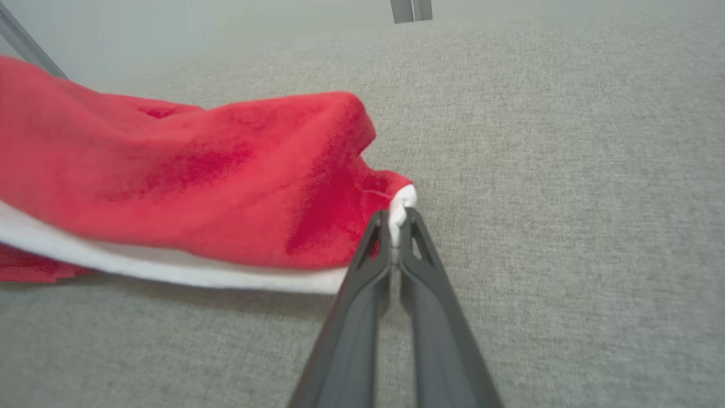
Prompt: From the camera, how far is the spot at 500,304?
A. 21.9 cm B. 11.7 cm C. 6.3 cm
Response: B

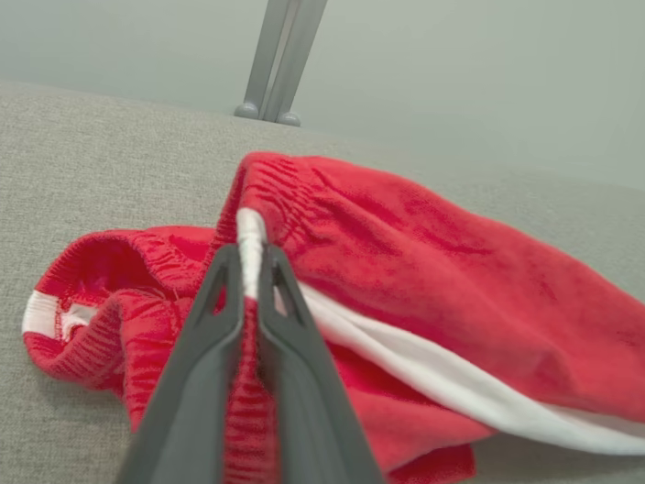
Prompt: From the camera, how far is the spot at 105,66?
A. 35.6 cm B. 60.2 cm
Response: B

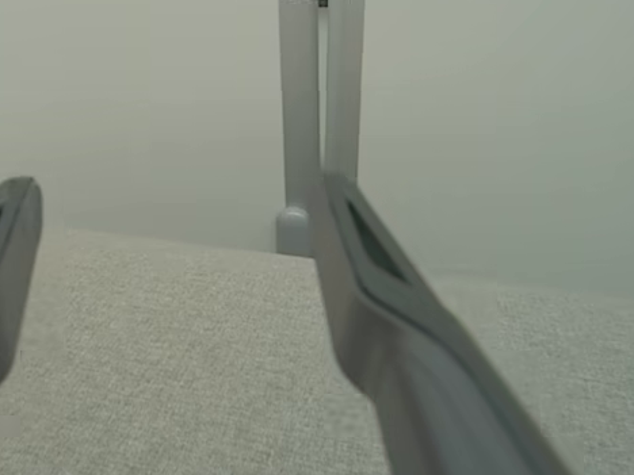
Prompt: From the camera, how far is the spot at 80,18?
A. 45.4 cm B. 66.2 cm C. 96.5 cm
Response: B

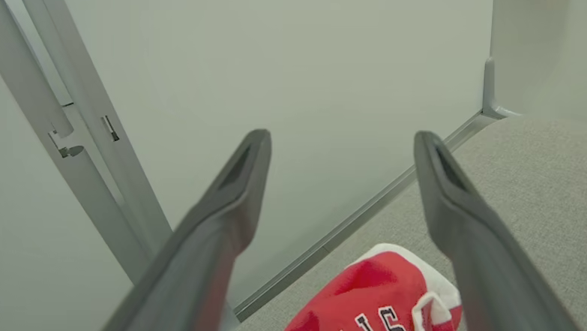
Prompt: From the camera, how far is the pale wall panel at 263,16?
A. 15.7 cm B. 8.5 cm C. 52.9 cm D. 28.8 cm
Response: C

